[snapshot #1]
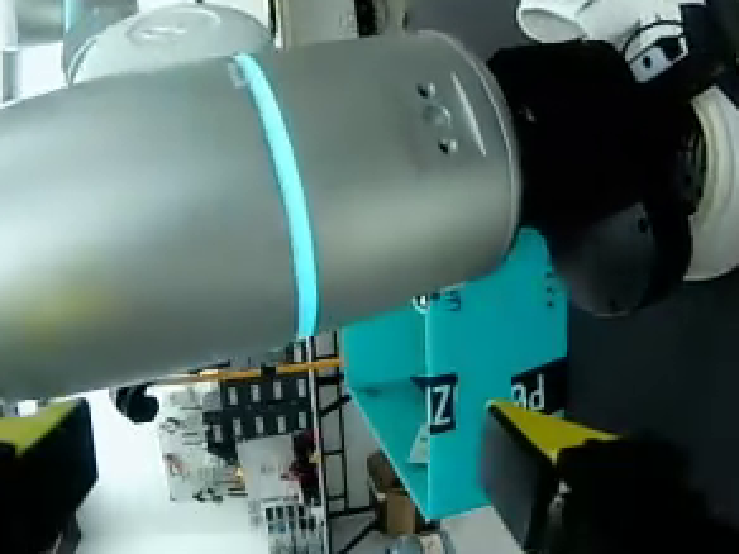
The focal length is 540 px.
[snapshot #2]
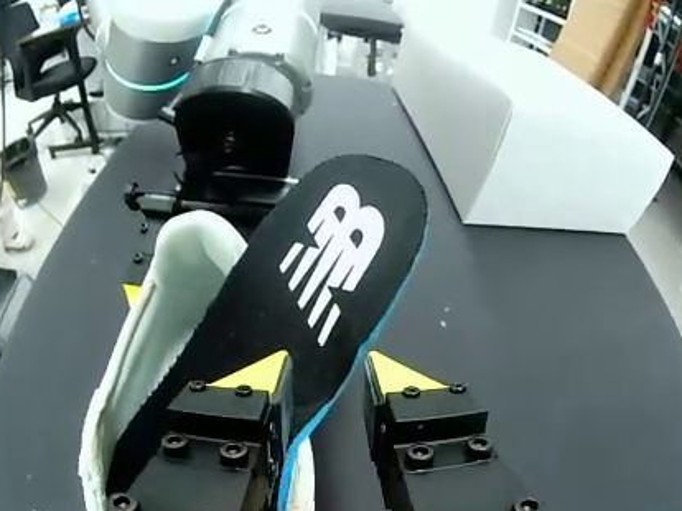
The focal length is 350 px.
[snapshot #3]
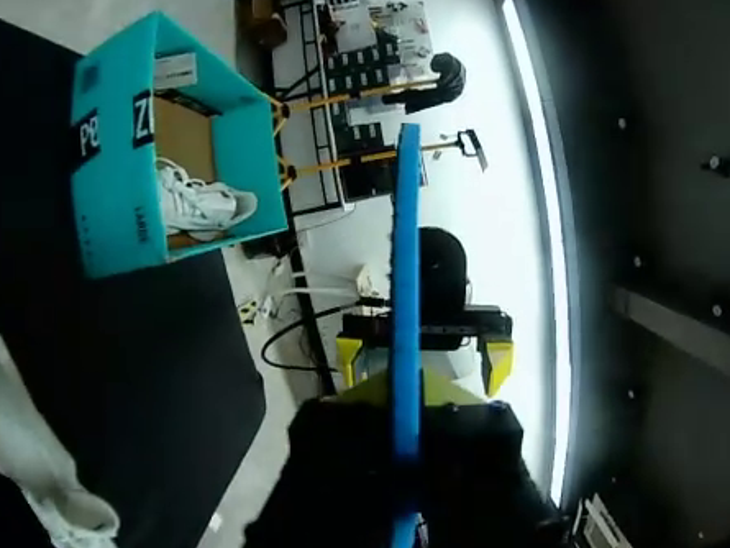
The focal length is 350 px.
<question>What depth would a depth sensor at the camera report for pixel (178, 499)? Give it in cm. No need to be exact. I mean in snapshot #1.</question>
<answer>348 cm.</answer>
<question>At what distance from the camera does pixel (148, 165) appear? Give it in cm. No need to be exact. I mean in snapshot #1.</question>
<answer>12 cm.</answer>
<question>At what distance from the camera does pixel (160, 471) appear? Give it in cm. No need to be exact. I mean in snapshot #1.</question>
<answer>342 cm.</answer>
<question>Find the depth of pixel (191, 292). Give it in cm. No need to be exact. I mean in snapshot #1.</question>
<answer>13 cm.</answer>
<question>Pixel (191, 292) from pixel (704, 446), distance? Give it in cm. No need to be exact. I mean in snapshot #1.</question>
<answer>39 cm.</answer>
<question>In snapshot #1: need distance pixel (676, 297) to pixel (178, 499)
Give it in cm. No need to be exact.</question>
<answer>385 cm.</answer>
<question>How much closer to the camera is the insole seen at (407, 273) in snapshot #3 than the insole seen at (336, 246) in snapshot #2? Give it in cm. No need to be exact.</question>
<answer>4 cm.</answer>
